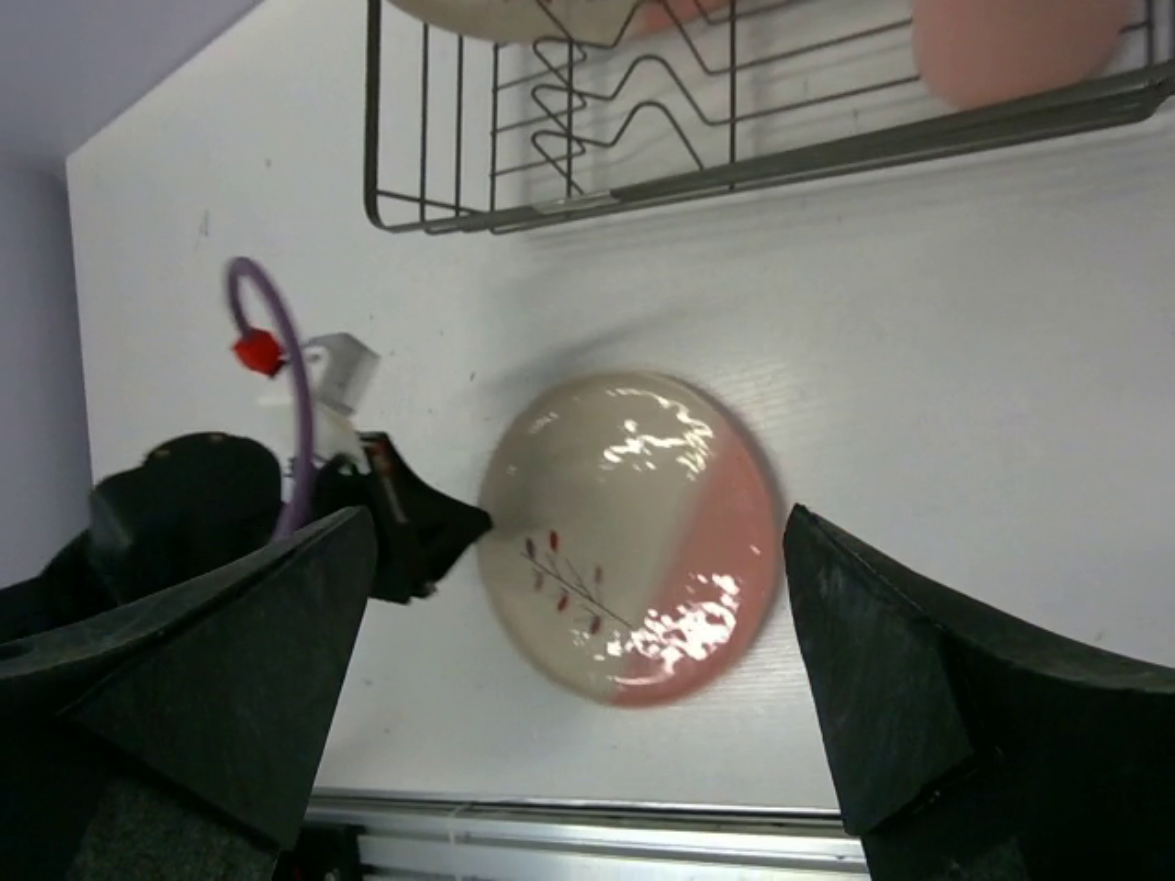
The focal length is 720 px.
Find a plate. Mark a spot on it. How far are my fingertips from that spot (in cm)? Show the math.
Where the fingertips would meet: pixel (576, 526), depth: about 14.9 cm
Plate: pixel (630, 558), depth: about 45.7 cm
Ahead = object depth - fingertip depth = 45.7 - 14.9 = 30.8 cm
Right of the fingertips: about 2.3 cm
Down from the fingertips: about 5.9 cm
Total distance = sqrt(ahead^2 + right^2 + down^2) = sqrt(30.8^2 + 2.3^2 + 5.9^2) = 31.4 cm
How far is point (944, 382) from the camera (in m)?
0.369
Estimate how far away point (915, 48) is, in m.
0.357
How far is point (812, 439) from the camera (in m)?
0.401
